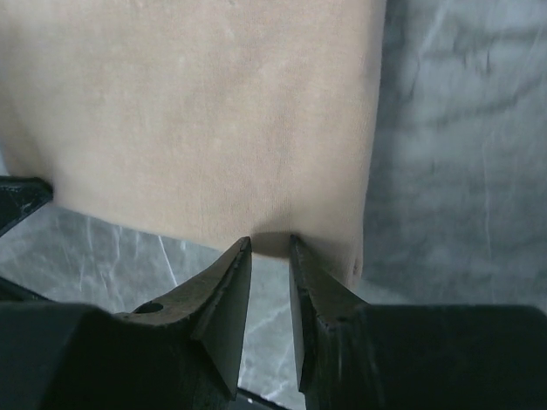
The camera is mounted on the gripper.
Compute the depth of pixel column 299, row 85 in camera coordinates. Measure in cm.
Approximately 11.7 cm.

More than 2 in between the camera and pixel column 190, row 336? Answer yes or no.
Yes.

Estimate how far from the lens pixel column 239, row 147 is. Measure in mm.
About 141 mm from the camera.

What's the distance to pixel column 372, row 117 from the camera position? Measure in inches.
4.4 in, roughly.

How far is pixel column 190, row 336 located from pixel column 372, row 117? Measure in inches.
Roughly 3.4 in.

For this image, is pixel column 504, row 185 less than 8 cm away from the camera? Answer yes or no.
No.

